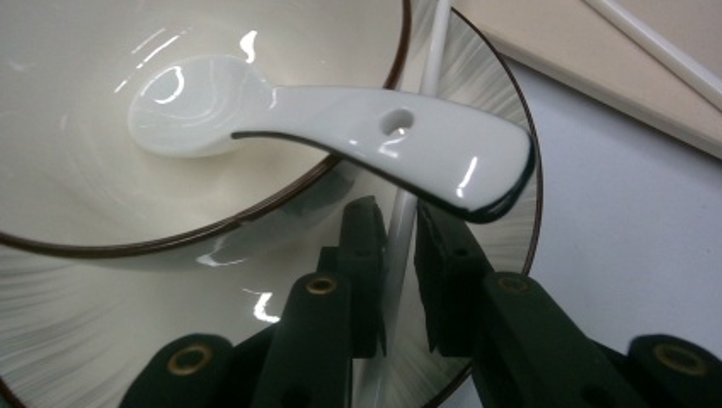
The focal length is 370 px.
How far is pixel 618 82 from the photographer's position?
0.539 ft

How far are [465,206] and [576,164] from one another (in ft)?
0.420

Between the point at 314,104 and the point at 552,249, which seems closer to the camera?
the point at 314,104

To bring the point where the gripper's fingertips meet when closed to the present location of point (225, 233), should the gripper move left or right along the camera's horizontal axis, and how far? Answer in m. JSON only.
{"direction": "left", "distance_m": 0.033}

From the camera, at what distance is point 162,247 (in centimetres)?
6.3

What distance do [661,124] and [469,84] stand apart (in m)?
0.085

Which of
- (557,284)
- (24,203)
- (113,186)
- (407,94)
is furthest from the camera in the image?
(557,284)

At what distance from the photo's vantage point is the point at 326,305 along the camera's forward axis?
0.064m

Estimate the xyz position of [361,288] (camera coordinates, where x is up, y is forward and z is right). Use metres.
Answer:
(-0.017, 0.074, 0.000)

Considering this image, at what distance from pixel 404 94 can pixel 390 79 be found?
1.5 centimetres

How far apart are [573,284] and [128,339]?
0.155 meters

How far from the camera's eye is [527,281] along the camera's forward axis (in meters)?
0.070

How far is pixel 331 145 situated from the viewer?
2.49 inches

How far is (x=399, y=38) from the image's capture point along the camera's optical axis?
0.267 ft

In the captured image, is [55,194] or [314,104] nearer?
[314,104]

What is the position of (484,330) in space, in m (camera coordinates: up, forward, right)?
(-0.023, 0.068, 0.023)

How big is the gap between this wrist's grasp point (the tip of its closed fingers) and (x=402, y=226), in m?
0.013

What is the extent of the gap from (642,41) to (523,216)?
127mm

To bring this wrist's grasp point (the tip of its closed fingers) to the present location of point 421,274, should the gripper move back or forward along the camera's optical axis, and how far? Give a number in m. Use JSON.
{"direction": "back", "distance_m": 0.024}

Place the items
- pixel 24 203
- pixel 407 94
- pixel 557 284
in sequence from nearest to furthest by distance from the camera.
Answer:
1. pixel 407 94
2. pixel 24 203
3. pixel 557 284

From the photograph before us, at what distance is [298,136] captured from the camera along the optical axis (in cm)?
7.0

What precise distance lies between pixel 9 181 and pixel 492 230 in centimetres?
13.0

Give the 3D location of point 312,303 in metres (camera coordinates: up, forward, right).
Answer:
(-0.017, 0.064, -0.008)

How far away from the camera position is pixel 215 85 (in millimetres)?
126

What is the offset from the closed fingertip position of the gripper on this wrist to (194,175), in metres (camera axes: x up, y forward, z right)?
(0.017, 0.014, -0.067)

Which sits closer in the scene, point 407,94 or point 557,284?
point 407,94

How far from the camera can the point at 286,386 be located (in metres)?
0.047
